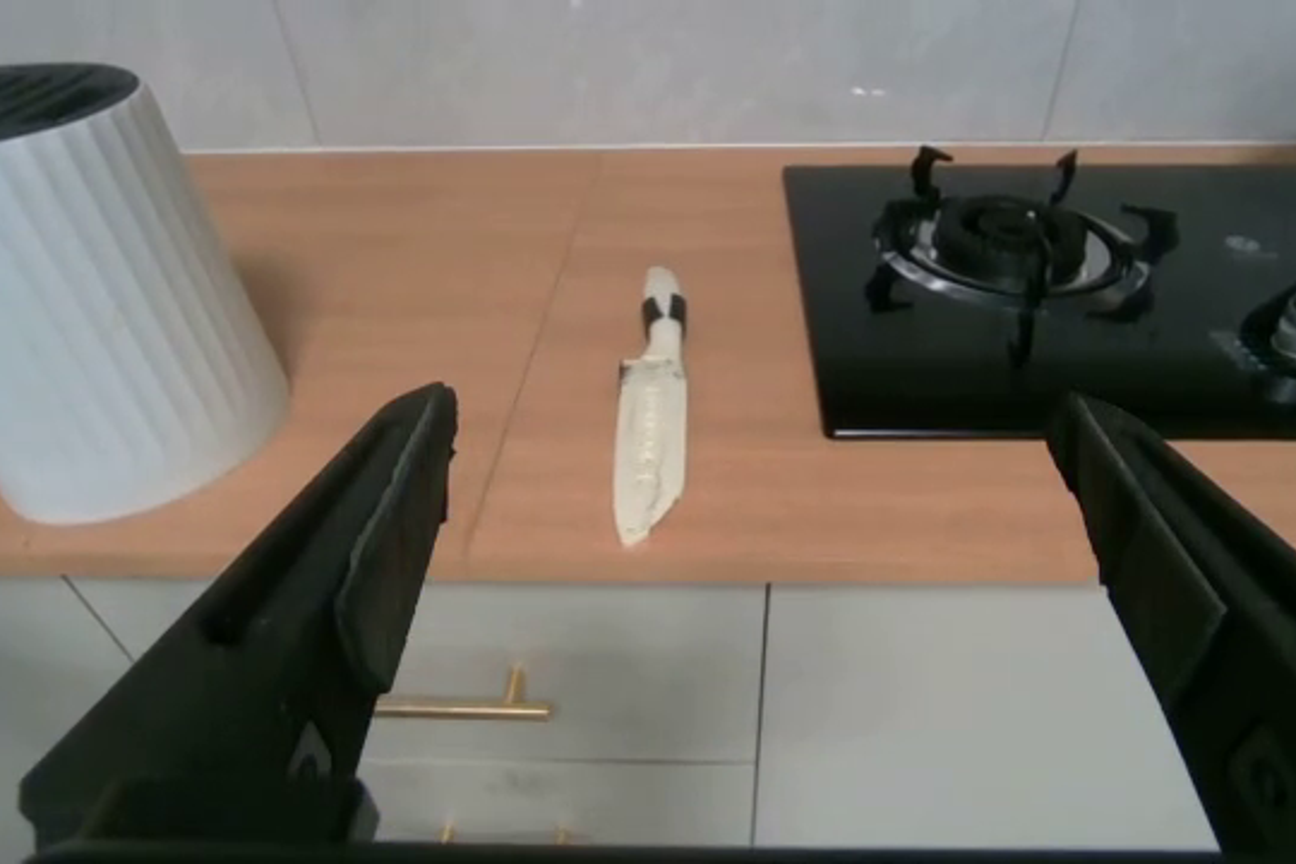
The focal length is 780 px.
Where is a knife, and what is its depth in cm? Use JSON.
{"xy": [649, 404], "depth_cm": 46.5}
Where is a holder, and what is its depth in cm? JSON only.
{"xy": [87, 289], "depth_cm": 36.1}
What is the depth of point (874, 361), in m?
0.512
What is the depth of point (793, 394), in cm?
49.0
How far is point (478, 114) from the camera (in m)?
0.854
